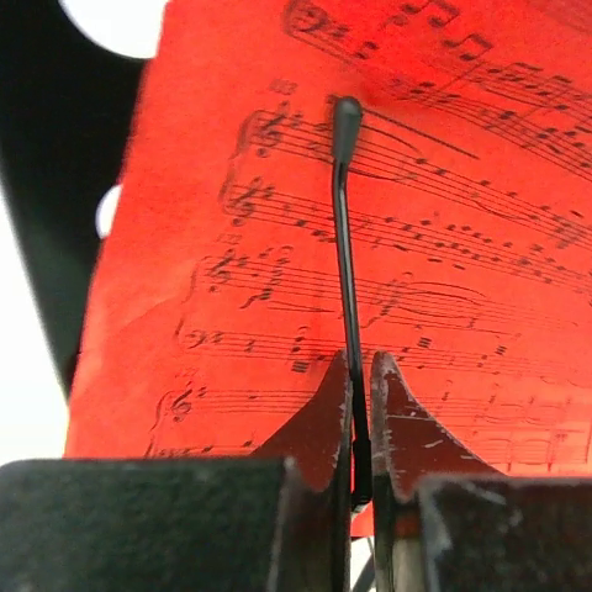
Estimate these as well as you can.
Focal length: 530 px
the red page at (559, 255) lateral position vs fingertips = 6.1 cm right.
forward reach from the jaw tips to the red page at (559, 255) = 3.7 cm.
